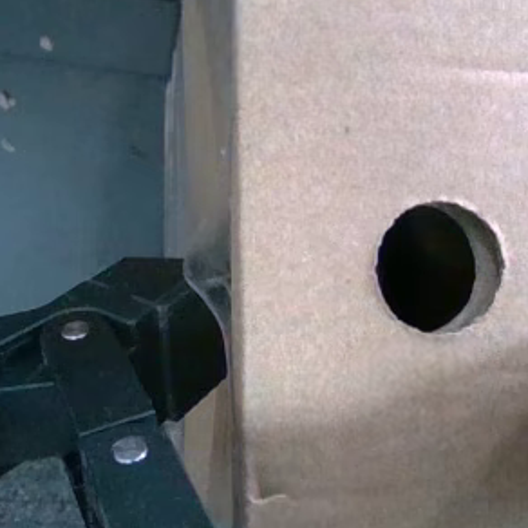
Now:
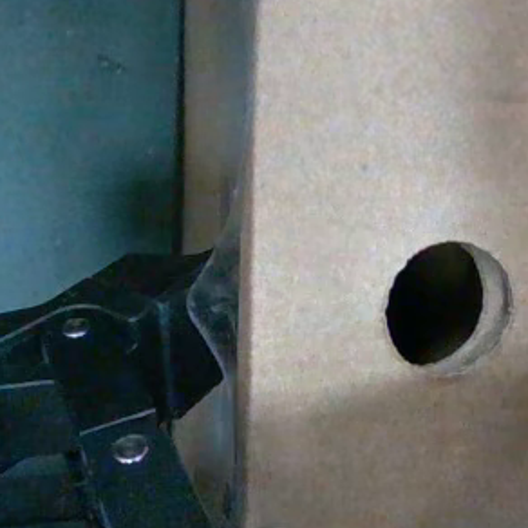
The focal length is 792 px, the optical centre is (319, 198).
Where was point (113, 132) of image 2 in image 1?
[135, 188]
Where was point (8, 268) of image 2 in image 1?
[72, 256]
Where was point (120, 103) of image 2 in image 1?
[140, 173]
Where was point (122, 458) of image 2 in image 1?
on the gripper
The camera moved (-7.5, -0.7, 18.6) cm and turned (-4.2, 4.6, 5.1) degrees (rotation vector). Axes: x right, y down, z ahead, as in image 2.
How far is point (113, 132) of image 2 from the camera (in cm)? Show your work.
Same point in image 1: (135, 188)
Lens distortion: small
Without the rotation = (135, 188) rotated by (4.2, -4.6, -5.1) degrees = (63, 149)
Disparity in x = 63 - 113 = -50 px
Pixels from centre = 63 - 319 = -256 px
Depth = (focal length * move right - pixels from centre * move ahead) / disparity = (792 * (-7.5) - (-256) * 18.6) / (-50) = (-5940 - (-4761.6)) / (-50) = -1178.4 / (-50) = 23.6 cm
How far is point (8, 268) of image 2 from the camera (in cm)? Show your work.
Same point in image 1: (72, 256)
Lens distortion: small
Without the rotation = (72, 256) rotated by (4.2, -4.6, -5.1) degrees = (5, 224)
Disparity in y = 224 - 268 = -44 px
Pixels from centre = 224 - 198 = 26 px
Depth = (focal length * move down - pixels from centre * move ahead) / disparity = (792 * (-0.7) - 26 * 18.6) / (-44) = (-554.4 - 483.6) / (-44) = -1038 / (-44) = 23.6 cm
